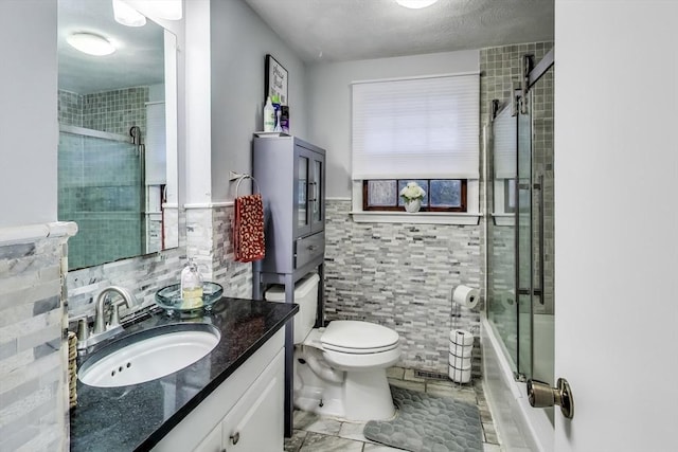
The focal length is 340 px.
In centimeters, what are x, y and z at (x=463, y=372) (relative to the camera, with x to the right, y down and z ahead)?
(88, 103, 240)

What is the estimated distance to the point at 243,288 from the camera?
1.89 meters

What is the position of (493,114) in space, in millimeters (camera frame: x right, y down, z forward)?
(1071, -773, 2373)

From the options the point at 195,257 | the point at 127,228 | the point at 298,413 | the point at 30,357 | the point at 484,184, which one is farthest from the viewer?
the point at 484,184

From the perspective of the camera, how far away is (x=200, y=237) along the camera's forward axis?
1.66 m

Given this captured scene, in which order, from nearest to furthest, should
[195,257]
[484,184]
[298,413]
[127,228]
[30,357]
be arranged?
[30,357] < [127,228] < [195,257] < [298,413] < [484,184]

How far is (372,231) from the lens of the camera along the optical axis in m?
2.73

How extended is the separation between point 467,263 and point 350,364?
1.21 meters

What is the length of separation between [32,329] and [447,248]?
244cm

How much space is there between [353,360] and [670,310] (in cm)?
172

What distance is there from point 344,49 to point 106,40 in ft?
5.44

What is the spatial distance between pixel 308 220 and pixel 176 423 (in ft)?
5.03

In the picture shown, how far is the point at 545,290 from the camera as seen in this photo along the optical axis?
5.18ft

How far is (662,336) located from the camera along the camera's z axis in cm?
37

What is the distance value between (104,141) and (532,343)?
2044 millimetres

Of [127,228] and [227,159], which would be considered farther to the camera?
[227,159]

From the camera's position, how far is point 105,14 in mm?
1251

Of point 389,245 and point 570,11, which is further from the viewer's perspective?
point 389,245

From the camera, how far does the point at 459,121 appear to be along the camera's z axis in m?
2.53

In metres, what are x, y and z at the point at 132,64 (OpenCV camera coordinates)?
(-0.84, -0.66, 1.39)

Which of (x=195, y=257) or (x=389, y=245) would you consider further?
(x=389, y=245)

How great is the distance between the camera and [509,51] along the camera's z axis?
2451 mm

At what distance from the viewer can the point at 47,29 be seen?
1.82ft
